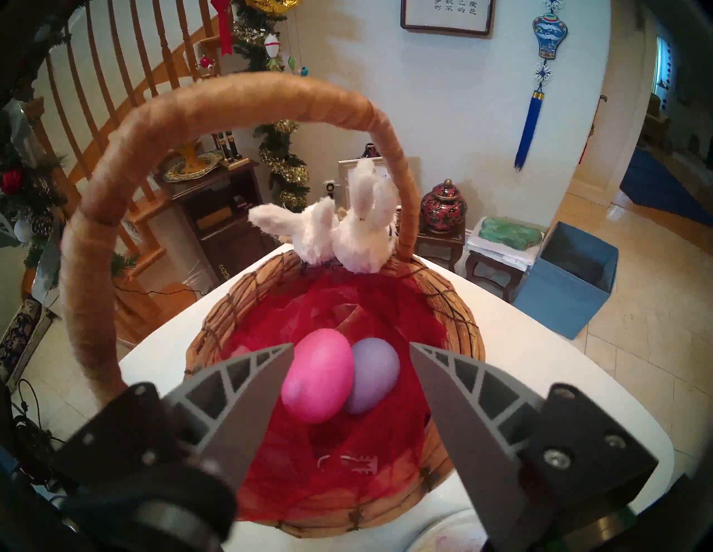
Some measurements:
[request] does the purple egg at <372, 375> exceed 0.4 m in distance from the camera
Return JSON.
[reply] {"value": false}
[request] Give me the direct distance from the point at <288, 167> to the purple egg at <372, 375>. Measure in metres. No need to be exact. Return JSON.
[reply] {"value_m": 1.16}
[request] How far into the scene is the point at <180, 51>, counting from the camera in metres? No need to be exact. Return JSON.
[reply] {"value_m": 0.88}
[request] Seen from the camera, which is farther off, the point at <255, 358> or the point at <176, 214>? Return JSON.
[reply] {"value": "point at <176, 214>"}
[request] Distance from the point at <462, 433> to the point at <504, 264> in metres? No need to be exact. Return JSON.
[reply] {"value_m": 1.25}
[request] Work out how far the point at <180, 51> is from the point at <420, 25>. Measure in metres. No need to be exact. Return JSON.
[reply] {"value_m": 0.97}
